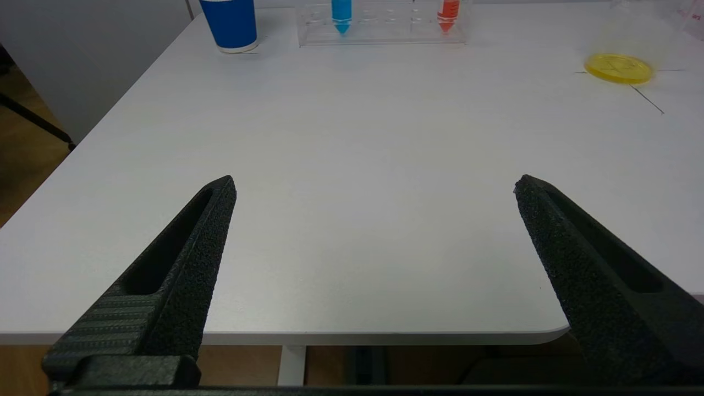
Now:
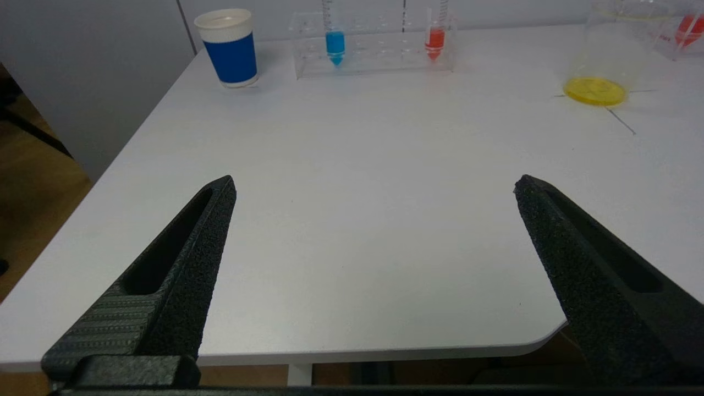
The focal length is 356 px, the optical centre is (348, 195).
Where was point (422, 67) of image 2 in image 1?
[434, 39]
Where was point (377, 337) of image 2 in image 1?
[379, 321]
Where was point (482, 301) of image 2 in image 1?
[495, 286]
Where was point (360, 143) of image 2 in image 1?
[365, 115]
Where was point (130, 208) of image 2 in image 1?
[116, 175]
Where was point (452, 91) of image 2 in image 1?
[465, 64]
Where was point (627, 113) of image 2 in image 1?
[653, 92]
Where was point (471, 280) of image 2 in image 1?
[483, 263]
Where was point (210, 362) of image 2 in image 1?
hidden
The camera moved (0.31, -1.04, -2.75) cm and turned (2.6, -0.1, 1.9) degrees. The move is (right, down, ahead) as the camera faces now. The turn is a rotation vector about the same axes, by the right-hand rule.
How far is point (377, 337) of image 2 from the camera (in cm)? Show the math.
In image 1: (379, 321)
Lens distortion: small
Without the rotation = (379, 321) rotated by (-2.6, 0.1, -1.9) degrees = (385, 338)
Disparity in x = 385 - 377 = 8 px, too small to triangulate
Estimated depth ~ 27.1 cm
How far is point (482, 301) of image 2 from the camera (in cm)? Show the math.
In image 1: (495, 286)
Lens distortion: small
Without the rotation = (495, 286) rotated by (-2.6, 0.1, -1.9) degrees = (501, 298)
Disparity in x = 501 - 482 = 19 px
Pixels from centre = 501 - 348 = 153 px
Depth = (focal length * move right - pixels from centre * move ahead) / disparity = (356 * 0.31 - 153 * (-2.75)) / 19 = (110.36 - (-420.75)) / 19 = 531.11 / 19 = 28.0 cm
